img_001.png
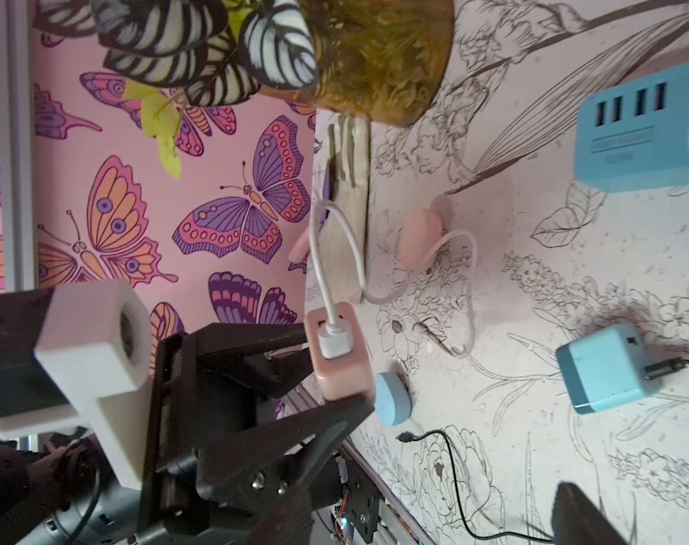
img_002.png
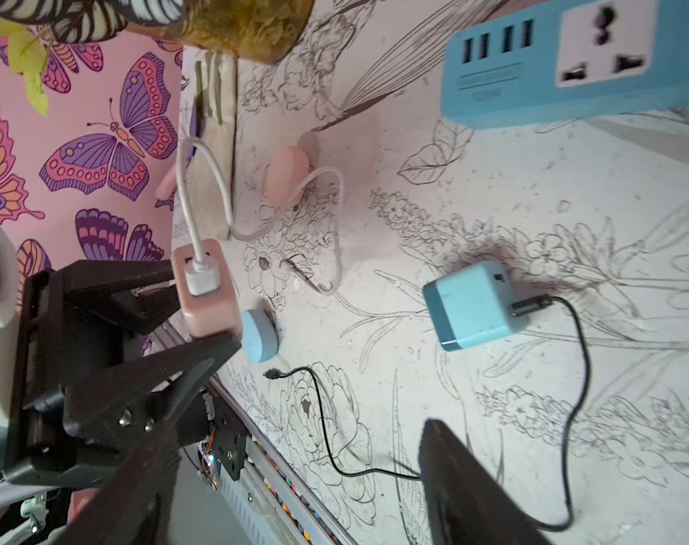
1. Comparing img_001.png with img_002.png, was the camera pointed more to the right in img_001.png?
No.
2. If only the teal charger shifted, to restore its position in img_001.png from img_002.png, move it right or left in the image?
Right.
